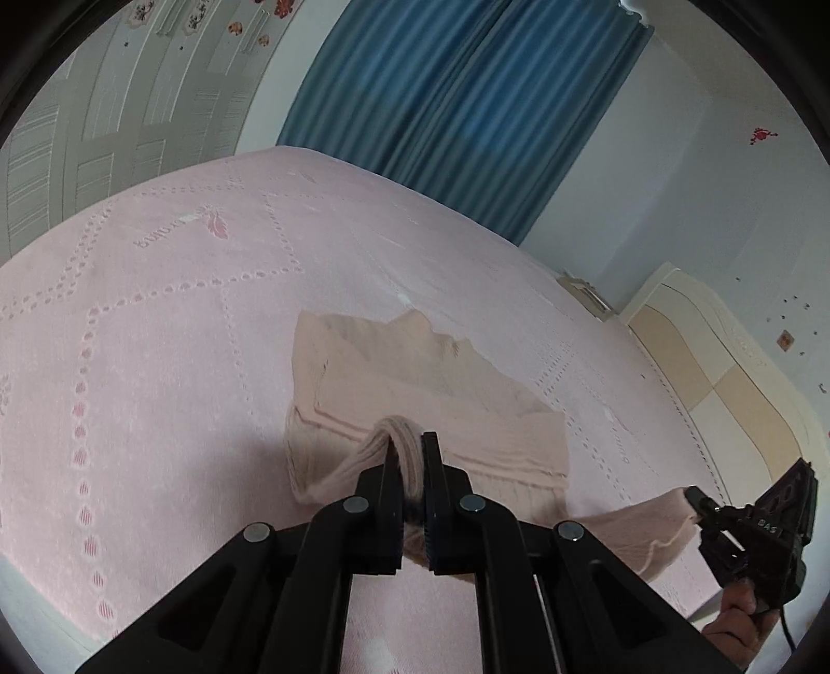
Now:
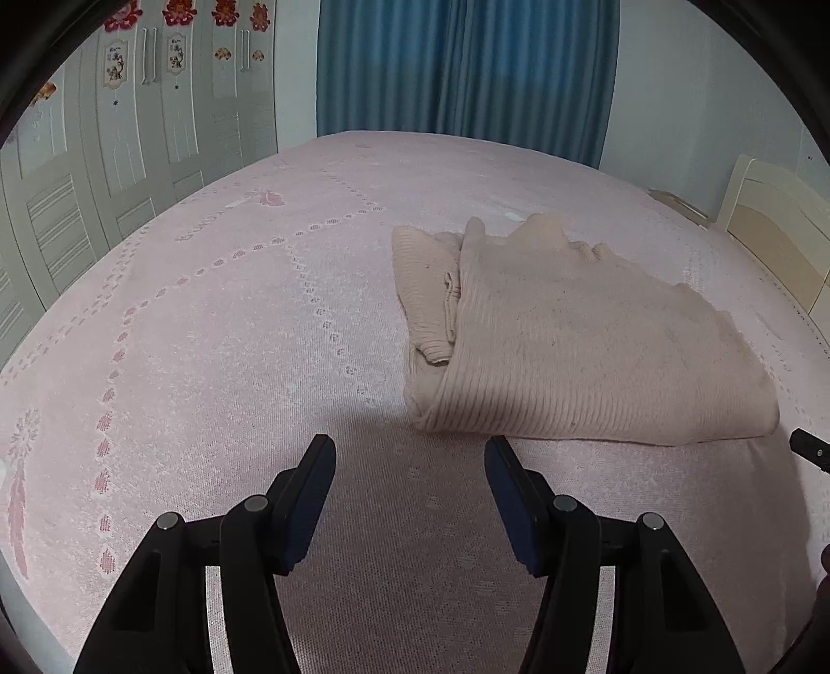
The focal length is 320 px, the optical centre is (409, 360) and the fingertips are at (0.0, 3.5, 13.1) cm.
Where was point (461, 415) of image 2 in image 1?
[317, 467]
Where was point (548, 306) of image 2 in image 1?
[387, 397]
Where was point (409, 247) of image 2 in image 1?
[305, 332]
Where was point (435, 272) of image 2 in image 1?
[318, 356]
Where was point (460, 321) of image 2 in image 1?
[325, 398]
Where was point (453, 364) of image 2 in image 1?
[316, 425]
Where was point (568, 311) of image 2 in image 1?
[401, 403]
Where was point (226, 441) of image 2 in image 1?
[174, 444]
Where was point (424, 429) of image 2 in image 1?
[292, 462]
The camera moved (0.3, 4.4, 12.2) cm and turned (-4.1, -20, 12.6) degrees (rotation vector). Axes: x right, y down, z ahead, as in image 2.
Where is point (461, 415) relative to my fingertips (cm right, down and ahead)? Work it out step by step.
Same point in image 1: (317, 467)
Lens distortion: too large to triangulate
Depth by eye ≈ 16.0 cm
Right of the camera = (x - centre x) · depth / focal length = (461 - 409) · 16.0 / 320 = 2.6 cm
Down from the camera = (y - centre y) · depth / focal length = (415 - 360) · 16.0 / 320 = 2.8 cm
Offset = (right, down, depth) - fingertips = (2.6, 2.8, 16.0) - (0.0, 3.5, 13.1) = (2.6, -0.7, 2.9) cm
Would the fingertips close on that exact spot? no
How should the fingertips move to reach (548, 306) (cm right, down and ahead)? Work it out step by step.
Same point in image 1: (387, 397)
Lens distortion: too large to triangulate
Depth by eye ≈ 21.2 cm
Right of the camera ≈ 9.9 cm
Down from the camera ≈ -3.9 cm
Offset = (right, down, depth) - fingertips = (9.9, -3.9, 21.2) - (0.0, 3.5, 13.1) = (9.9, -7.4, 8.1) cm
Would the fingertips close on that exact spot? no
